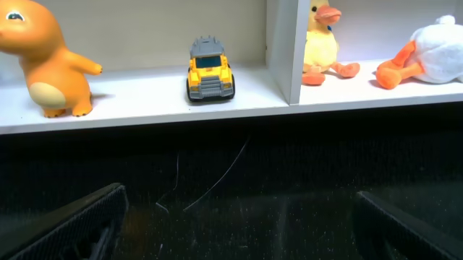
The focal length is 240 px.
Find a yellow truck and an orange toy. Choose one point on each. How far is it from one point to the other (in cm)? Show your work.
Yellow truck: at (211, 79), depth ~ 29.9 cm
Orange toy: at (55, 67), depth ~ 28.2 cm
Difference in the image plane ~ 18.9 cm
Depth difference = 29.9 - 28.2 = 1.7 cm
Total distance = sqrt(difference in the image plane**2 + depth difference**2) = sqrt(18.9**2 + 1.7**2) = 19.0 cm
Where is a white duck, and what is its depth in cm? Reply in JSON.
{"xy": [428, 61], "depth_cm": 30.0}
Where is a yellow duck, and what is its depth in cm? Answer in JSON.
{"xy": [322, 46], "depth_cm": 33.6}
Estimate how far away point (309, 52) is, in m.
0.338
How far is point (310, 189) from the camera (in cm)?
30.3
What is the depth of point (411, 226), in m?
0.067
